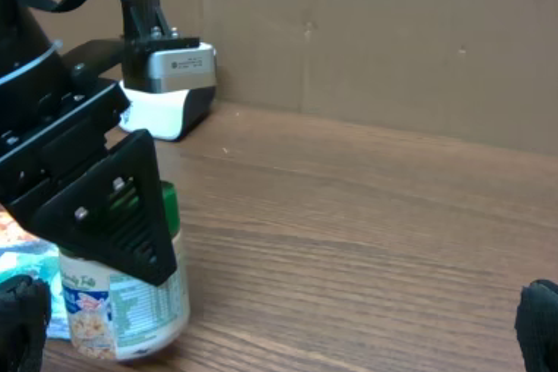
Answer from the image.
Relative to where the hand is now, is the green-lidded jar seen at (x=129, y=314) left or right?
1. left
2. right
1
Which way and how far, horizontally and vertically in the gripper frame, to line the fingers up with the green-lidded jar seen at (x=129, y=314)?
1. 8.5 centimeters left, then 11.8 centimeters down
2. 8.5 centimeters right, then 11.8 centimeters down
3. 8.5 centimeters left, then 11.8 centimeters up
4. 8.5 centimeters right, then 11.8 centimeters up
1
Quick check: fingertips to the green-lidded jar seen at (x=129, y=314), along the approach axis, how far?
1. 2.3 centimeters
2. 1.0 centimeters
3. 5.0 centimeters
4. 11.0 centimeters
4
